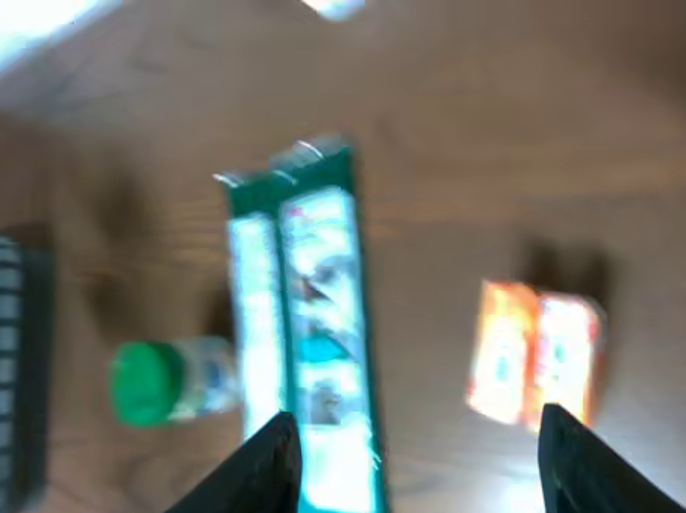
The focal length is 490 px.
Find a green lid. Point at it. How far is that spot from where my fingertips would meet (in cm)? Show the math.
Where the fingertips would meet: at (407, 450), depth ≈ 9.5 cm
Green lid: at (149, 362), depth ≈ 38.3 cm
Ahead = object depth − fingertip depth = 38.3 − 9.5 = 28.8 cm
Right of the fingertips ≈ -20.3 cm
Down from the fingertips ≈ 3.7 cm
Distance = √(ahead² + right² + down²) = √(28.8² + (-20.3)² + 3.7²) = 35.4 cm
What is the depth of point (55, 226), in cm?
62.0
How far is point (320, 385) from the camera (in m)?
0.385
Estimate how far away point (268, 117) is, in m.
0.444
